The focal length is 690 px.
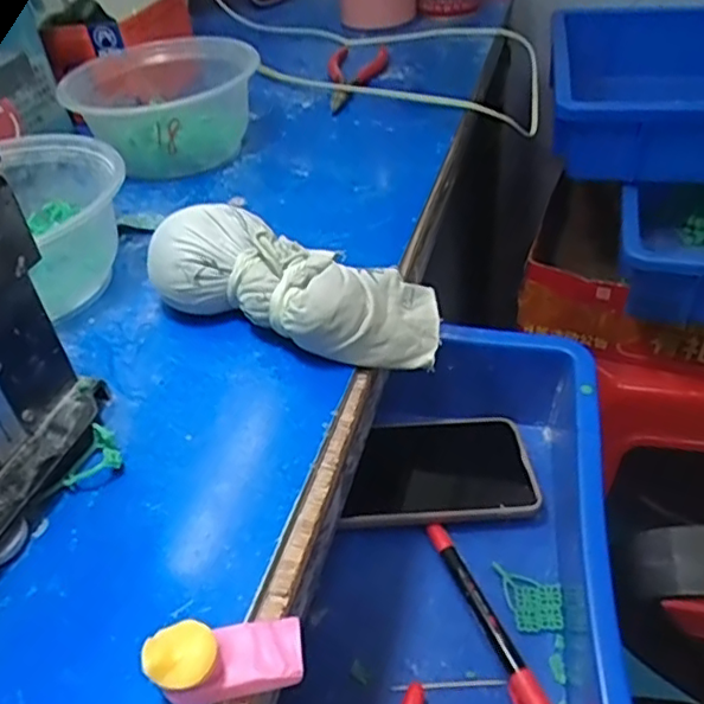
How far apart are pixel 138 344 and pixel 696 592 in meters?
0.332

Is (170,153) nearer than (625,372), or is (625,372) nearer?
(170,153)

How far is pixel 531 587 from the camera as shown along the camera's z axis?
38.7cm

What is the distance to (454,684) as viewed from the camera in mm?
351

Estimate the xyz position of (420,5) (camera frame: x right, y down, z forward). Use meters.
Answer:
(0.067, -0.342, 0.677)

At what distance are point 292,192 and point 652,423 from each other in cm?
45.5

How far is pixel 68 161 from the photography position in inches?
15.66

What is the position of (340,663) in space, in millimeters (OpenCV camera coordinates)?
(-6, 161, 356)

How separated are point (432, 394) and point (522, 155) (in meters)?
0.533

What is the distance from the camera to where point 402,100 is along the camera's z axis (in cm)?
51.7

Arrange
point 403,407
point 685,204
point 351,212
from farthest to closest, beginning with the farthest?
point 685,204 → point 403,407 → point 351,212

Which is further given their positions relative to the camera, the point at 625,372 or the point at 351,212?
the point at 625,372

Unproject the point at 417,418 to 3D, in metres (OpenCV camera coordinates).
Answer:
(0.045, 0.046, 0.471)

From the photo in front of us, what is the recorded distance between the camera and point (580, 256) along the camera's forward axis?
97.7 cm

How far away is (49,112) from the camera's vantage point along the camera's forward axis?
468 millimetres

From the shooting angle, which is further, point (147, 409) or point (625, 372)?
point (625, 372)

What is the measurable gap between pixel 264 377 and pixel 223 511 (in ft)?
0.240

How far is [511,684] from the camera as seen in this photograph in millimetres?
347

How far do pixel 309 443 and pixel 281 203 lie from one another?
20.4cm

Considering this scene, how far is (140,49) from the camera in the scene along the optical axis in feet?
1.659

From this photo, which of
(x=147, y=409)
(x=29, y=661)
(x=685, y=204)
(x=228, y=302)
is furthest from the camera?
(x=685, y=204)

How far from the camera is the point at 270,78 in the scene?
1.931 ft
